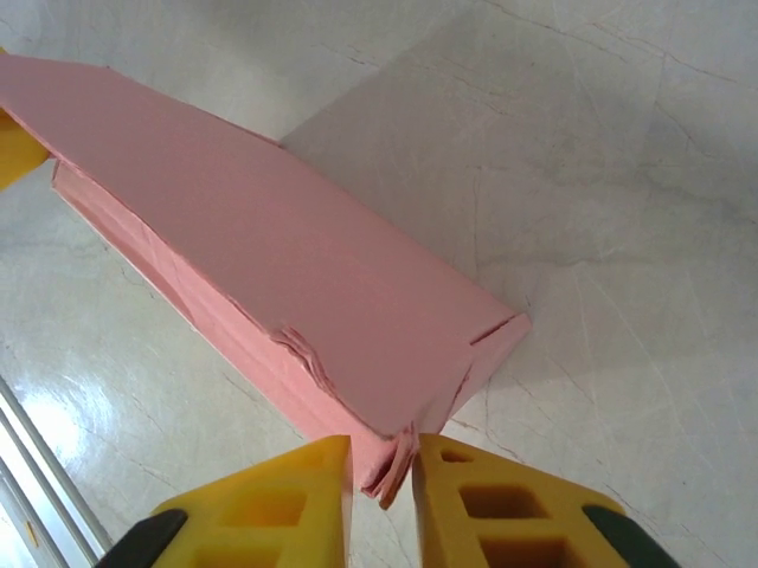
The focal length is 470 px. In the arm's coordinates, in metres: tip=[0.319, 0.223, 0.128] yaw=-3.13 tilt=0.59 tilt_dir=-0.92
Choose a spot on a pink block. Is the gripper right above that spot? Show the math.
Pink block: at (367, 340)
Spot straight below the gripper: (480, 366)
Offset right in the picture ≈ -0.003 m
Offset up in the picture ≈ 0.024 m
Picture right, in the arm's axes = (cos(yaw), sin(yaw)) = (cos(-3.13), sin(-3.13)) = (-1.000, -0.012)
Picture up, in the arm's axes = (-sin(yaw), cos(yaw)) = (0.012, -1.000)
Move = offset right × picture right + offset up × picture up = -0.003 × (-1.000, -0.012) + 0.024 × (0.012, -1.000) = (0.003, -0.024) m
Target = tip + move = (0.319, 0.223) + (0.003, -0.024) = (0.322, 0.199) m
Distance to move = √(0.003² + (-0.024)²) = 0.024 m
Lined up (within 0.02 m)? 0.024 ≥ 0.02, so no
